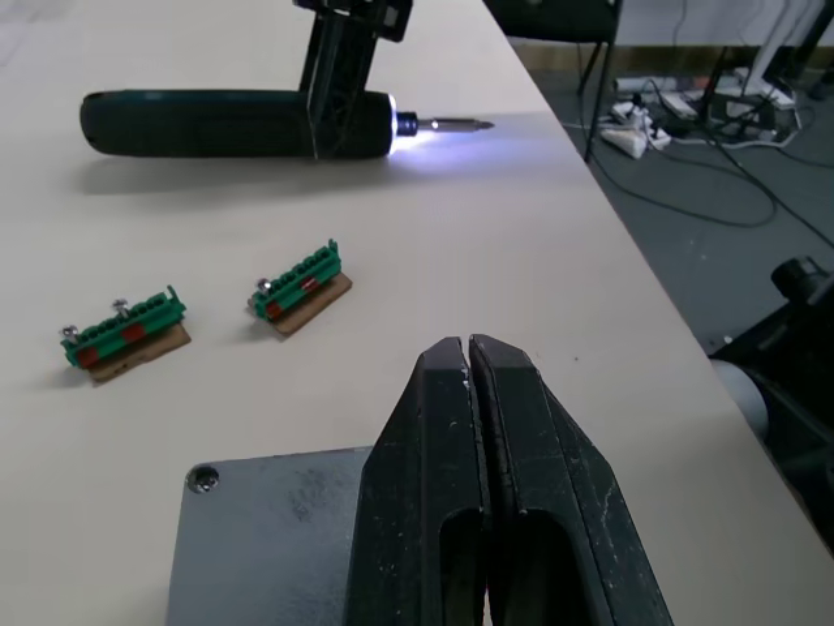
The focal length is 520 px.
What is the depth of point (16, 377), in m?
0.215
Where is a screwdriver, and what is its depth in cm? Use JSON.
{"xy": [196, 124], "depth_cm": 29.7}
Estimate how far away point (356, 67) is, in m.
0.284
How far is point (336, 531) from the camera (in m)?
0.121
